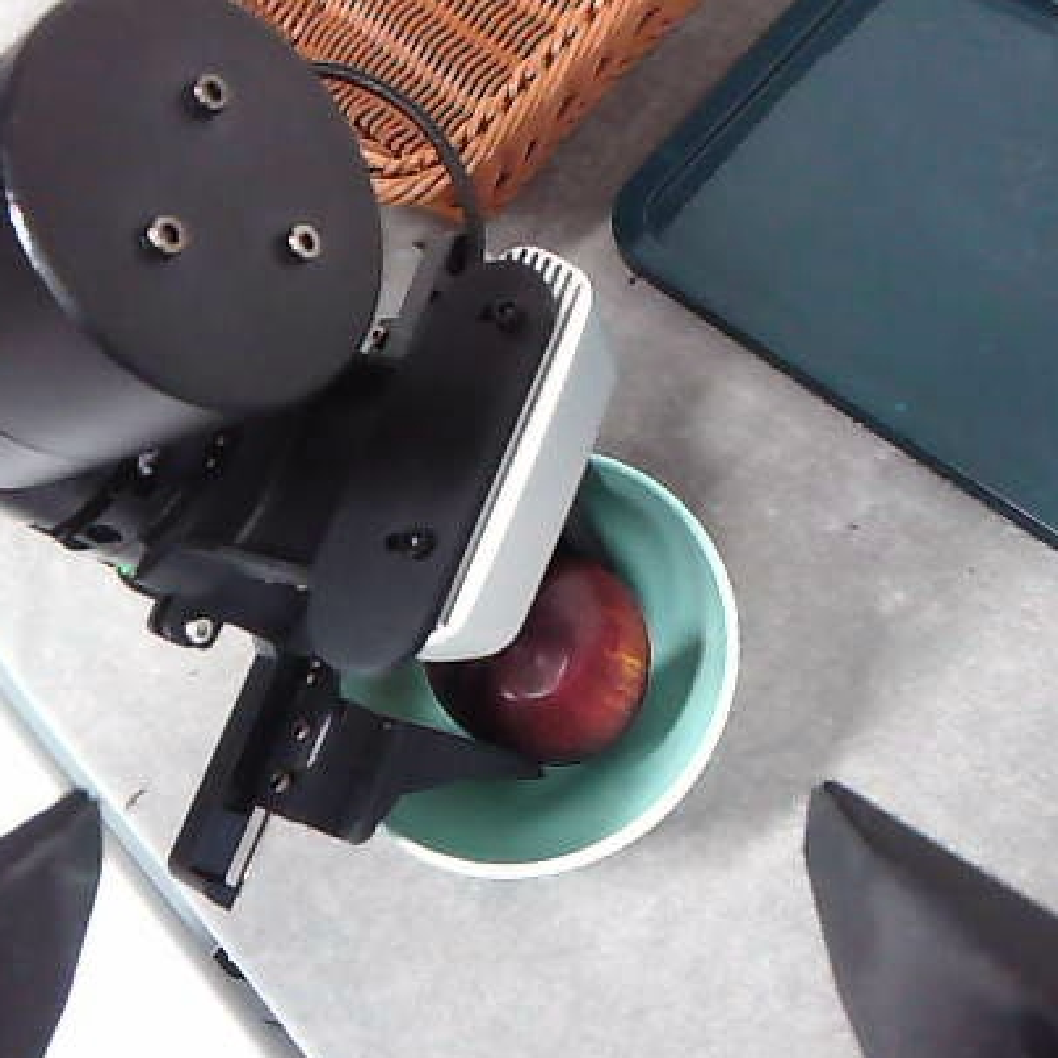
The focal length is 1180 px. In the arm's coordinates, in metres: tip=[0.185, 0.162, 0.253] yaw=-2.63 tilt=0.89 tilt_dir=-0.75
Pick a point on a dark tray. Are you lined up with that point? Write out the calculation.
Dark tray: at (972, 195)
Going straight down, the gripper lands at: (745, 1014)
Error right in the picture ~ 0.096 m
Error up in the picture ~ 0.243 m
Picture right, in the arm's axes = (cos(yaw), sin(yaw)) = (cos(-2.63), sin(-2.63)) = (-0.872, -0.490)
Picture up, in the arm's axes = (-sin(yaw), cos(yaw)) = (0.490, -0.872)
Move = error right * picture right + error up * picture up = 0.096 * (-0.872, -0.490) + 0.243 * (0.490, -0.872) = (0.035, -0.259) m
Goal = tip + move = (0.185, 0.162) + (0.035, -0.259) = (0.220, -0.097) m
Distance to move = sqrt(0.035**2 + (-0.259)**2) = 0.261 m
Lined up (within 0.02 m)? 0.261 >= 0.02, so no
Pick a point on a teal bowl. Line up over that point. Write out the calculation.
Teal bowl: at (500, 830)
Going straight down, the gripper lands at: (745, 1014)
Error right in the picture ~ -0.051 m
Error up in the picture ~ 0.040 m
Picture right, in the arm's axes = (cos(yaw), sin(yaw)) = (cos(-2.63), sin(-2.63)) = (-0.872, -0.490)
Picture up, in the arm's axes = (-sin(yaw), cos(yaw)) = (0.490, -0.872)
Move = error right * picture right + error up * picture up = -0.051 * (-0.872, -0.490) + 0.040 * (0.490, -0.872) = (0.064, -0.010) m
Goal = tip + move = (0.185, 0.162) + (0.064, -0.010) = (0.249, 0.152) m
Distance to move = sqrt(0.064**2 + (-0.010)**2) = 0.065 m
Lined up before moving (within 0.02 m)? 0.065 >= 0.02, so no
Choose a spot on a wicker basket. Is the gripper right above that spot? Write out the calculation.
Wicker basket: at (494, 17)
Going straight down, the gripper lands at: (745, 1014)
Error right in the picture ~ -0.059 m
Error up in the picture ~ 0.365 m
Picture right, in the arm's axes = (cos(yaw), sin(yaw)) = (cos(-2.63), sin(-2.63)) = (-0.872, -0.490)
Picture up, in the arm's axes = (-sin(yaw), cos(yaw)) = (0.490, -0.872)
Move = error right * picture right + error up * picture up = -0.059 * (-0.872, -0.490) + 0.365 * (0.490, -0.872) = (0.230, -0.289) m
Goal = tip + move = (0.185, 0.162) + (0.230, -0.289) = (0.415, -0.127) m
Distance to move = sqrt(0.230**2 + (-0.289)**2) = 0.369 m
Lined up (within 0.02 m)? 0.369 >= 0.02, so no
